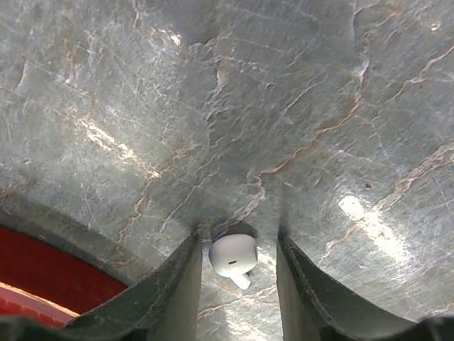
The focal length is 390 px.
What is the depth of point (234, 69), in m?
0.106
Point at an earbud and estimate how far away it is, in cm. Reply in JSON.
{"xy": [233, 252], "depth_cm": 14.1}
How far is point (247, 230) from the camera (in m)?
0.147
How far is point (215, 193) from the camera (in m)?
0.136
